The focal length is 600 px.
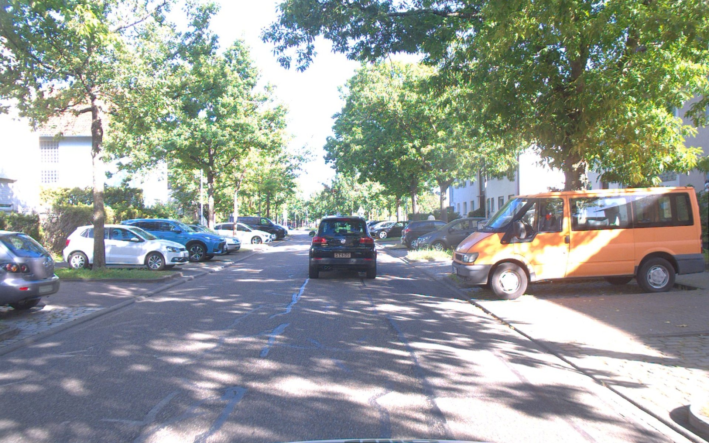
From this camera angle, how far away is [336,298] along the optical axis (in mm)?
12083

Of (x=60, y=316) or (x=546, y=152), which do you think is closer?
(x=60, y=316)

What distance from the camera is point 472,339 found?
7.79 metres

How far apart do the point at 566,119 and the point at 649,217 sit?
2.86 meters

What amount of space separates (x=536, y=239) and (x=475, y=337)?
14.2 feet

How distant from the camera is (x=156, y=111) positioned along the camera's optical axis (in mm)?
15890

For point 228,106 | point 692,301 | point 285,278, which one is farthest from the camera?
point 228,106

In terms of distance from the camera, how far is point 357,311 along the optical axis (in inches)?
406

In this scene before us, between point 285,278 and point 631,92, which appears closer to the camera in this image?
point 631,92

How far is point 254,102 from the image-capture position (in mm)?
31805

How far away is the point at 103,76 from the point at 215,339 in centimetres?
832

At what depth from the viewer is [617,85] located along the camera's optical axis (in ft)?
40.3

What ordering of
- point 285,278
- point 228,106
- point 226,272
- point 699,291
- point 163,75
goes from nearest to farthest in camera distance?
point 699,291, point 163,75, point 285,278, point 226,272, point 228,106

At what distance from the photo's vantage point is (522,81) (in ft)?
49.4

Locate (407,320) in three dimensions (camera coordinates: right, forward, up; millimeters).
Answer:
(721, 9112, -1504)

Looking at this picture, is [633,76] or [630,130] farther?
[633,76]

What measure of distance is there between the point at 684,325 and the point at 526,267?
4.15 meters

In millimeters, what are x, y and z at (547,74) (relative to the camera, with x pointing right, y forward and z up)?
(4253, 13549, 3120)

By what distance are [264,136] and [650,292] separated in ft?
70.0

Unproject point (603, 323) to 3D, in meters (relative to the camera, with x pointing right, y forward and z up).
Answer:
(3.53, 8.64, -1.47)

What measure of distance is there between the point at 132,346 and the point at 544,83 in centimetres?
1094

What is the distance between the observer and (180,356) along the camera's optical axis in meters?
6.92

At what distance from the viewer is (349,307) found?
425 inches
